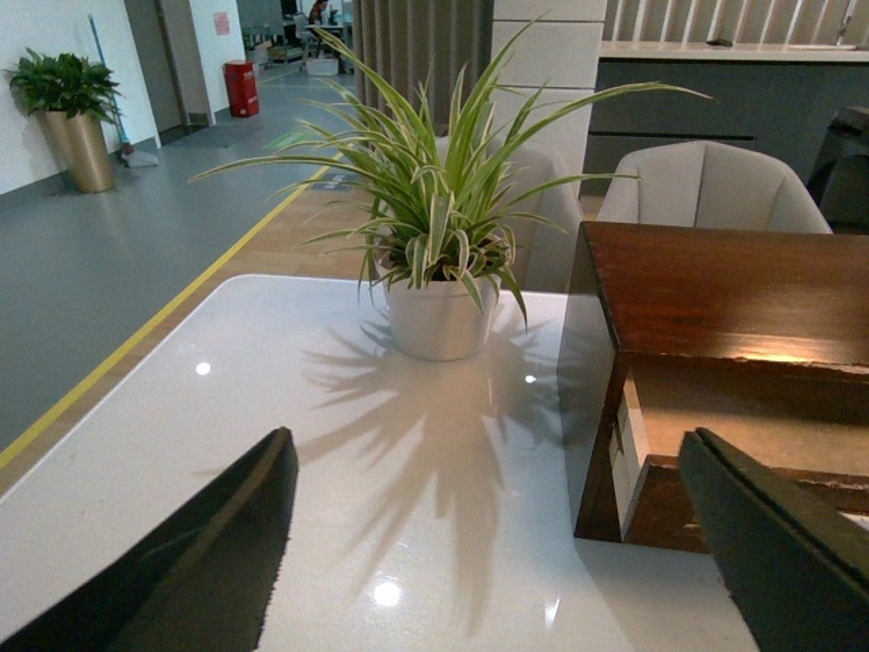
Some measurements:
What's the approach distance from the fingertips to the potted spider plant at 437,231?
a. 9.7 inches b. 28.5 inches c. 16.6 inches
c

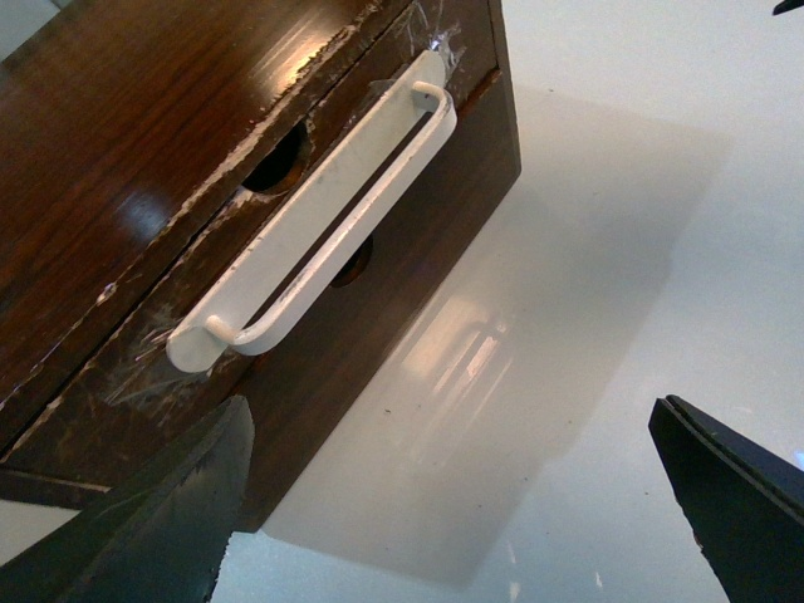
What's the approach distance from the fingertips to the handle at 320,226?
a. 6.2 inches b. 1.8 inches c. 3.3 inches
a

